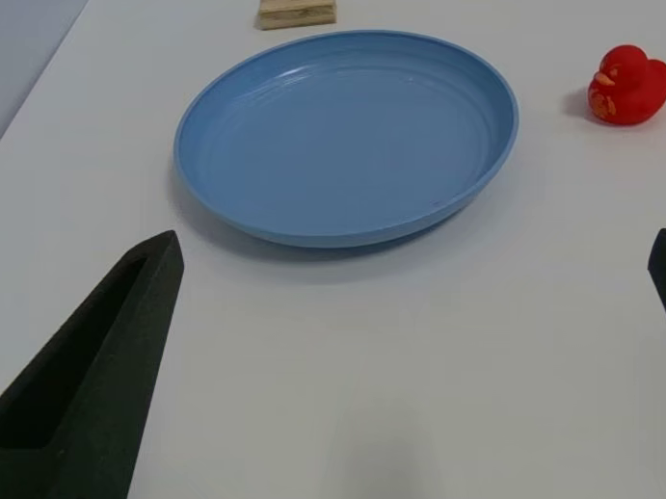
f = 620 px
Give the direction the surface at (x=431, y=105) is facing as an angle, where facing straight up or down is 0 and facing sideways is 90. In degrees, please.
3

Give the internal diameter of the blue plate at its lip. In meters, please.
0.188

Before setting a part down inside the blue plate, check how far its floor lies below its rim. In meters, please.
0.021

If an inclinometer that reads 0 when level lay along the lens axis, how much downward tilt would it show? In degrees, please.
44

